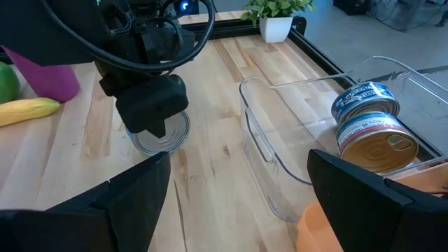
Input: By how much should the gripper move forward to bring its tips level with the fruit near (19, 110)?
A. 13.8 centimeters
B. 25.9 centimeters
C. 48.4 centimeters
D. 7.4 centimeters
Output: B
Input: What is the lateral distance, with direction, from the gripper tips to the fruit near (19, 110)?
A. 34.7 centimeters to the left
B. 34.7 centimeters to the right
Output: A
